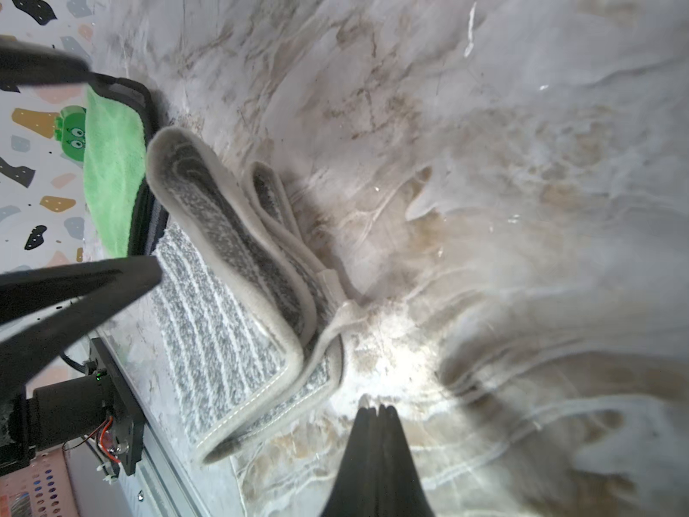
[request] Tell me the distance from the viewpoint to the green cloth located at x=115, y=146.
[reply] The green cloth sits about 29.2 cm away.
[request] How far should you strafe to line up with the green cloth?
[reply] 26.7 cm to the left, roughly.
[request] Gripper frame: the green cloth's up/down offset from the tool axis?
[reply] 5.0 cm up in the tool frame.
